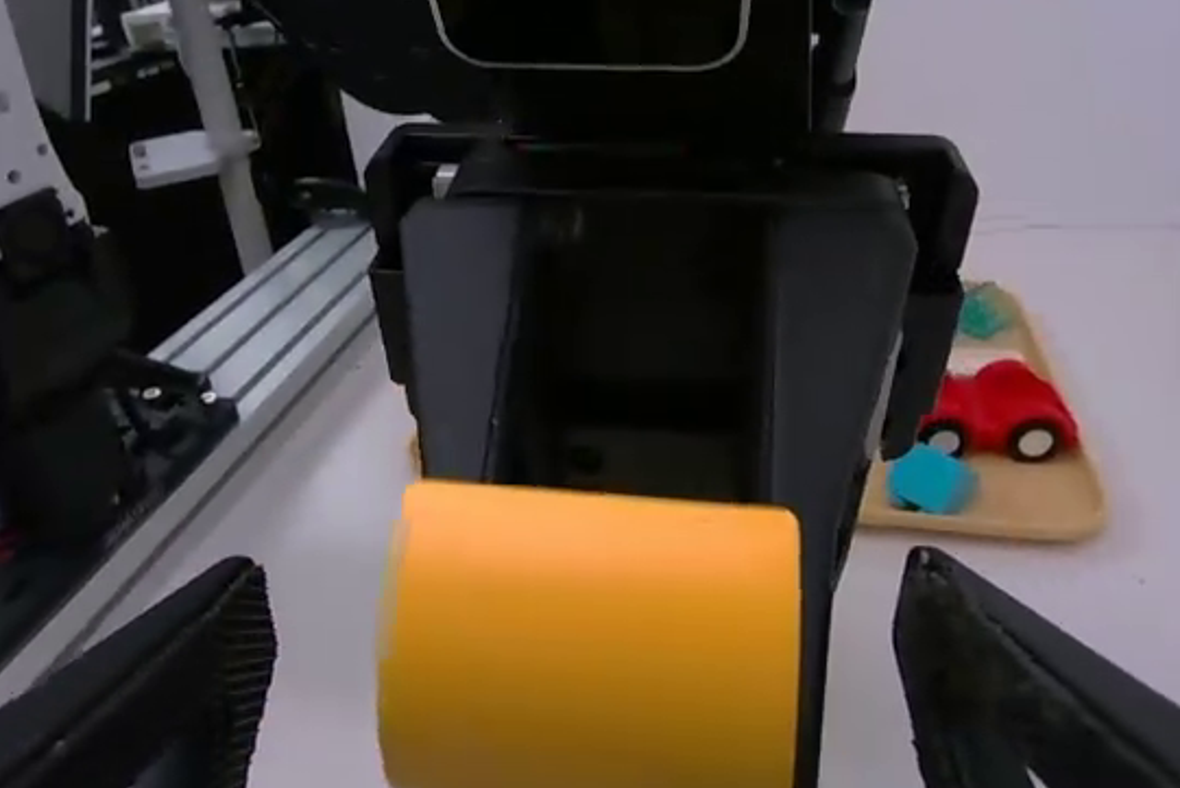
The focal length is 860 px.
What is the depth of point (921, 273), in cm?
14.4
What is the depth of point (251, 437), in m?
0.524
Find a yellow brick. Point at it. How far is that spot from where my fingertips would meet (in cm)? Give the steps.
Where the fingertips would meet: at (580, 599), depth ~ 9.5 cm
Yellow brick: at (594, 647), depth ~ 6.2 cm
Forward = object depth - fingertip depth = 6.2 - 9.5 = -3.3 cm
Right of the fingertips ~ 0.1 cm
Down from the fingertips ~ -0.9 cm
Distance = sqrt(forward**2 + right**2 + down**2) = sqrt((-3.3)**2 + 0.1**2 + (-0.9)**2) = 3.4 cm
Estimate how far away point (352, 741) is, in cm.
35.6
